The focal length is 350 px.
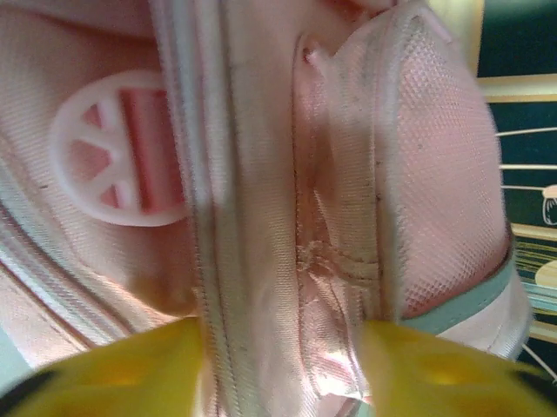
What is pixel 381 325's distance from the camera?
3.35 inches

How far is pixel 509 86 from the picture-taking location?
0.465 meters

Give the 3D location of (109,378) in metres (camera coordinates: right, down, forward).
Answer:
(-0.033, 0.033, 0.066)

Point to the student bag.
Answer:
(435, 174)

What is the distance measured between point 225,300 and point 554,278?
0.974 metres

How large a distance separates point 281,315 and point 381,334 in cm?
2.7

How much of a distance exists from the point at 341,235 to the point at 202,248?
1.46 inches

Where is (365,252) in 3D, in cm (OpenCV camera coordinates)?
(2.3, 1.1, 9.0)

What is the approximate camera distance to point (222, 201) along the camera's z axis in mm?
78

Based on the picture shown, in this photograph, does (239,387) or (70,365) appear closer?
(70,365)

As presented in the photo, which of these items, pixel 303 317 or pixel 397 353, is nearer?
pixel 397 353

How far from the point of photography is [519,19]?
39.7 centimetres

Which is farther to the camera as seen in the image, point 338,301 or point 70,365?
point 338,301

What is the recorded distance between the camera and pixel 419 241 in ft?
0.313

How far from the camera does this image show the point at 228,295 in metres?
0.083

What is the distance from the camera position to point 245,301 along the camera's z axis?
86 mm

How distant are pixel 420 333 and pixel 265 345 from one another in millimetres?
39

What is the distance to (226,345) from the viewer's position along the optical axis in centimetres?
8.5
